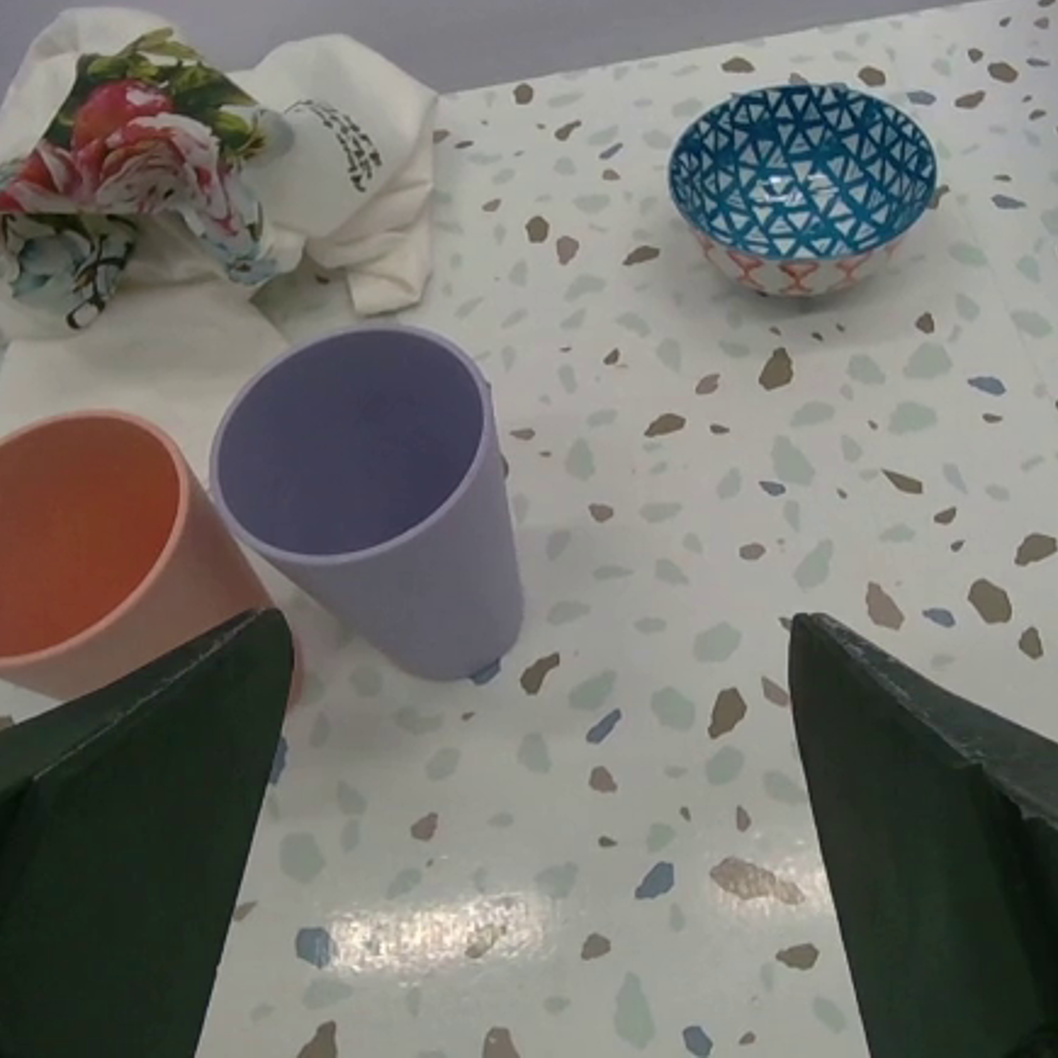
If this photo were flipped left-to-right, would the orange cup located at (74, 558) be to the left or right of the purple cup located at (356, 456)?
Right.

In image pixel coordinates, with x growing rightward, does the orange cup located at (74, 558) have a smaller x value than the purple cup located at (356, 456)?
Yes.

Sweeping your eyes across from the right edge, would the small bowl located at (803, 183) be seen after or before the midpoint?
Before.

